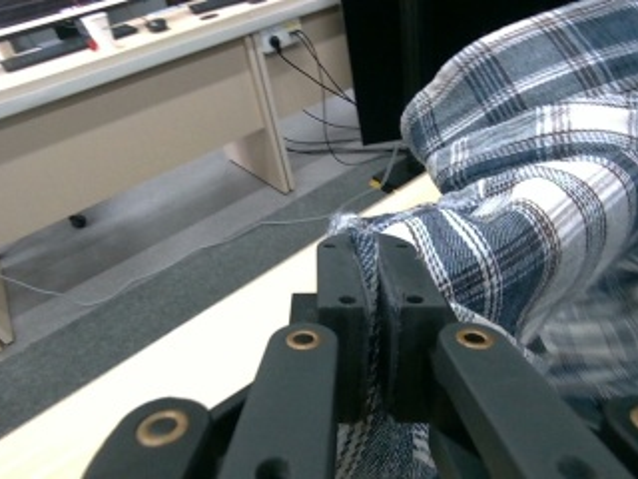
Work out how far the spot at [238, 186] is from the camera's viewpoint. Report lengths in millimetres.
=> roughly 2092 millimetres
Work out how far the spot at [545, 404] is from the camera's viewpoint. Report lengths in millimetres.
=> roughly 56 millimetres
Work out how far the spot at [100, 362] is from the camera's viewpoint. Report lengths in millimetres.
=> roughly 1349 millimetres
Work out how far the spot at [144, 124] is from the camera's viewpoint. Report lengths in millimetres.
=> roughly 1452 millimetres
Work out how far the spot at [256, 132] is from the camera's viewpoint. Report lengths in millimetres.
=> roughly 1868 millimetres
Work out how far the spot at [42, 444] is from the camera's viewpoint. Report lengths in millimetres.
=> roughly 367 millimetres
